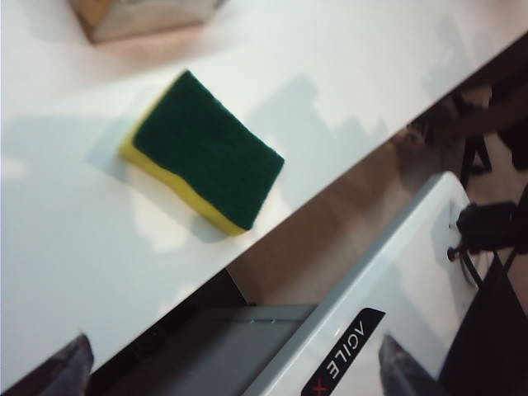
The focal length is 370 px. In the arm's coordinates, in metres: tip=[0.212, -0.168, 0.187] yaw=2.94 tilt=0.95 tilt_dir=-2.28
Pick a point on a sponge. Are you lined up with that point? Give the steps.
Sponge: pixel (206, 148)
Going straight down, the gripper lands at: (98, 322)
Offset right in the picture ~ 0.046 m
Offset up in the picture ~ 0.114 m
Picture right, in the arm's axes = (cos(yaw), sin(yaw)) = (cos(2.94), sin(2.94)) = (-0.980, 0.200)
Picture up, in the arm's axes = (-sin(yaw), cos(yaw)) = (-0.200, -0.980)
Move = offset right * picture right + offset up * picture up = 0.046 * (-0.980, 0.200) + 0.114 * (-0.200, -0.980) = (-0.068, -0.103) m
New position = tip + move = (0.212, -0.168) + (-0.068, -0.103) = (0.144, -0.271) m
Distance to move = sqrt((-0.068)**2 + (-0.103)**2) = 0.123 m
Lined up (within 0.02 m)? 0.123 >= 0.02, so no
